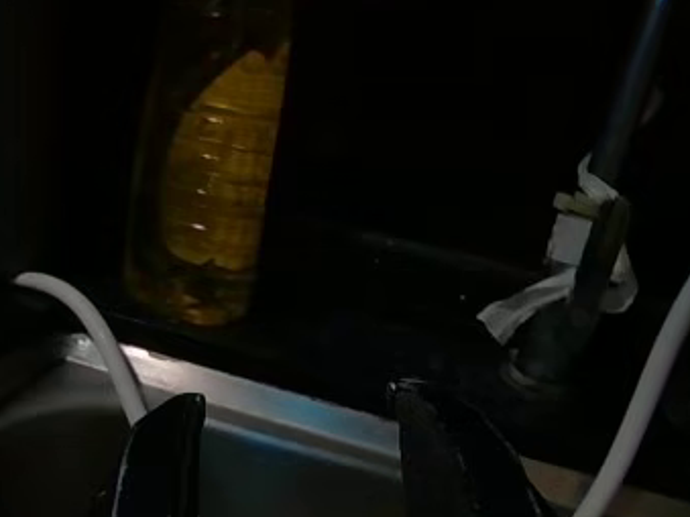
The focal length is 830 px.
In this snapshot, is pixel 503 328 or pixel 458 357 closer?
pixel 503 328

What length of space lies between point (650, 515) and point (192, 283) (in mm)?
254

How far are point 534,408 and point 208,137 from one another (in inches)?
8.61

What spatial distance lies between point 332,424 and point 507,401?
0.296 feet

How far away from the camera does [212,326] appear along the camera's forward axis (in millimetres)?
447

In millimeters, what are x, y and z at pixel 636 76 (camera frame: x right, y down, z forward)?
(128, -81, 389)

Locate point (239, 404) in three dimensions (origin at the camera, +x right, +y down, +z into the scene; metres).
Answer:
(-0.055, 0.075, 0.416)

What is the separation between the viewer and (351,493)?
15.91 inches

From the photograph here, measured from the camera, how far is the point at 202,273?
0.447 meters

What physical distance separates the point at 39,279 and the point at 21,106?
0.307 feet

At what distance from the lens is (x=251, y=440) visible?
410 mm

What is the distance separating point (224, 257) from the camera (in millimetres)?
445

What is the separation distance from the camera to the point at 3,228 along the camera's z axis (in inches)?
16.64

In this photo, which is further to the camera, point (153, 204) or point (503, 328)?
point (153, 204)

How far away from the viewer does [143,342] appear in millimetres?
432

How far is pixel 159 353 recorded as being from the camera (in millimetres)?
429

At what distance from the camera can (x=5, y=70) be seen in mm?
396

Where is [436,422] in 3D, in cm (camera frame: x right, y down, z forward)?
(1.0, 1.8, 9.4)

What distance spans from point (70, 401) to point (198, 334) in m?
0.078

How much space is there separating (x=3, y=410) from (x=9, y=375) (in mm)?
20
